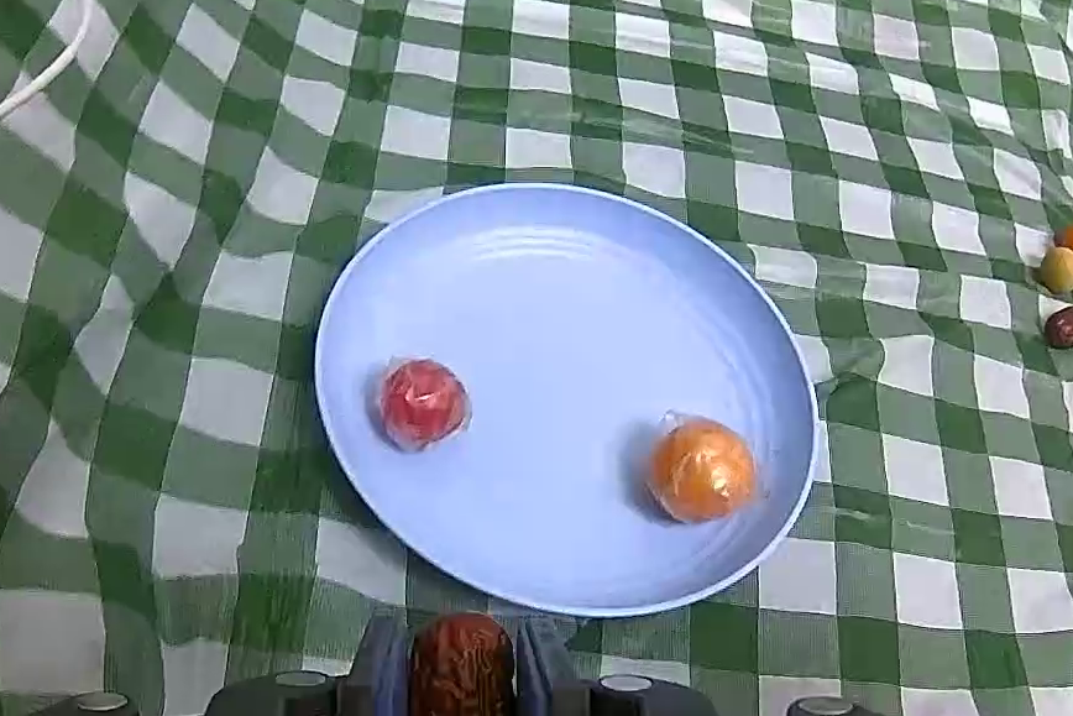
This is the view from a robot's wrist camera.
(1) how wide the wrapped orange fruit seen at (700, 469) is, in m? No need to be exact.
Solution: Best guess: 0.04 m.
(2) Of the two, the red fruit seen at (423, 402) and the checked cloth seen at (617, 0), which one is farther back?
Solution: Looks like the checked cloth.
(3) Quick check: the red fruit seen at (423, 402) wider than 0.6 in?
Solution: yep
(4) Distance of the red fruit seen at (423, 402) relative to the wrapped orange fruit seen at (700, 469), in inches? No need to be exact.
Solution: They're about 4 in apart.
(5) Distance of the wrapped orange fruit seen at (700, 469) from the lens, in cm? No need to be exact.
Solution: Its depth is about 33 cm.
